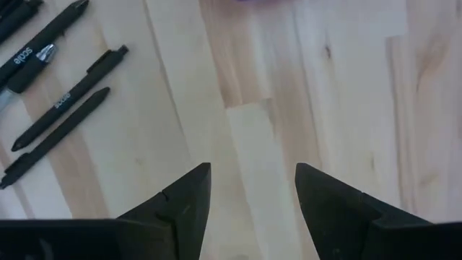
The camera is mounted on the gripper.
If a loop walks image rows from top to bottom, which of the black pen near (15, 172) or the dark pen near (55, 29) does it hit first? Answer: the dark pen
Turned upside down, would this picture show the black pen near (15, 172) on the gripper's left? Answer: no
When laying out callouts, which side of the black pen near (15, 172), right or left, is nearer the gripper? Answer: right
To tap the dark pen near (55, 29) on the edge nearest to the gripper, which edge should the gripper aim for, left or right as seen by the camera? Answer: right
